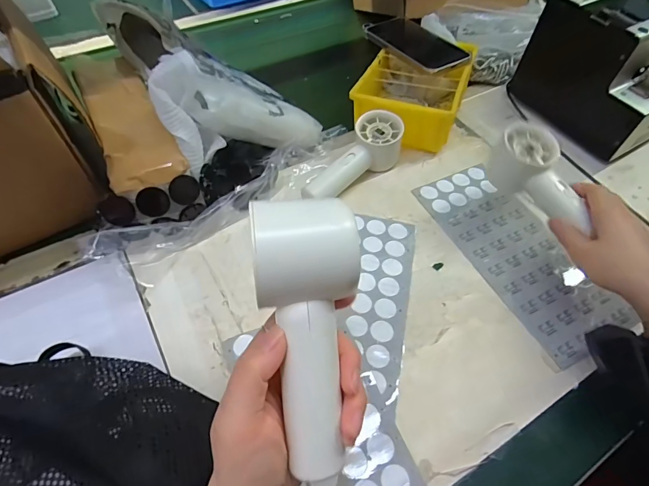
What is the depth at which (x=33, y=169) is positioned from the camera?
0.391 meters

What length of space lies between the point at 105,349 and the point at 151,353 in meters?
0.041

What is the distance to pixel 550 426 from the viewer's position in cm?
32.5

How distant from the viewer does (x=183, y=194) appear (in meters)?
0.404

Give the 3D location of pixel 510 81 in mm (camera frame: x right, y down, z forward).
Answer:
(278, -240, 571)

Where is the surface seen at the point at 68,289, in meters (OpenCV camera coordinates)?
(-0.252, 0.046, 0.396)

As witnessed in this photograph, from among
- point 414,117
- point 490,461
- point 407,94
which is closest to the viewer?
point 490,461

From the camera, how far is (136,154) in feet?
1.297

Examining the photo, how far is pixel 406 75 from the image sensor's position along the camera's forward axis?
56.8cm

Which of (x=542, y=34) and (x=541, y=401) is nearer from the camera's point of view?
(x=541, y=401)

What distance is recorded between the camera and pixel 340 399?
0.211 m

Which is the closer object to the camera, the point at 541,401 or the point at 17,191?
the point at 541,401

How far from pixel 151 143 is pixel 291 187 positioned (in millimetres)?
159

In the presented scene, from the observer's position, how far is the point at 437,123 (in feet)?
1.586

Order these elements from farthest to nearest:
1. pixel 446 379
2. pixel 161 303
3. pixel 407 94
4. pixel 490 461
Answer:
pixel 407 94 > pixel 161 303 > pixel 446 379 > pixel 490 461

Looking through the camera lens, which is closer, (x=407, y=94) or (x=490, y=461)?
(x=490, y=461)

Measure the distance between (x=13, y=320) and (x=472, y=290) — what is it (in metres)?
0.444

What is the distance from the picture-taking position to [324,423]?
0.208 metres

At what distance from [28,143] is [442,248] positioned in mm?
422

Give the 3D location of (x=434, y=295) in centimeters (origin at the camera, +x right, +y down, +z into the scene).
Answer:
(11.3, 5.4, 39.4)

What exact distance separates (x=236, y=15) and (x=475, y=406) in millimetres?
796

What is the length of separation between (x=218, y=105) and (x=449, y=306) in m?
0.308

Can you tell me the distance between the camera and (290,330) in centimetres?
20.3
